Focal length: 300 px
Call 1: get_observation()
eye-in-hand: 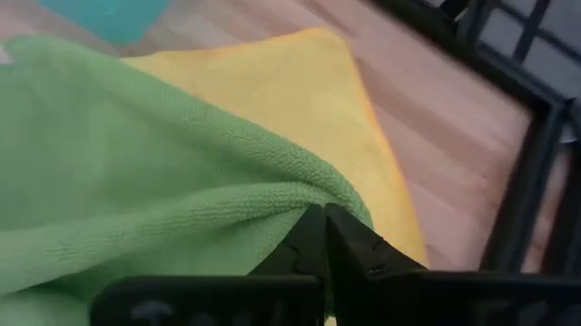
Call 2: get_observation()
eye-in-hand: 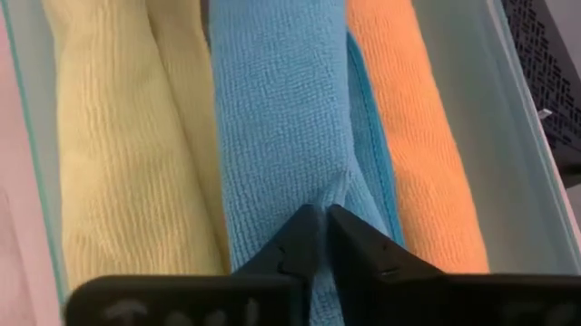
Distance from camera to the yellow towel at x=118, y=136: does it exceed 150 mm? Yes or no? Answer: no
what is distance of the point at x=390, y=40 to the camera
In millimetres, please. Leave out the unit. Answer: 138
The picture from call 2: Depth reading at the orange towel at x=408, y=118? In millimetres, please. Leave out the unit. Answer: 134
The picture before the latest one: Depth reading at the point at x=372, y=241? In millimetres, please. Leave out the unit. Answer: 74
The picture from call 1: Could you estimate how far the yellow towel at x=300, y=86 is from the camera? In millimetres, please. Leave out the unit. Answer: 237
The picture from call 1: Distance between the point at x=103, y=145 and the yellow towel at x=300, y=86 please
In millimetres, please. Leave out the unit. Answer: 147
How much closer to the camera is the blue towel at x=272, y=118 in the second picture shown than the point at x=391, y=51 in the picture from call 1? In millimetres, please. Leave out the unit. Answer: 181
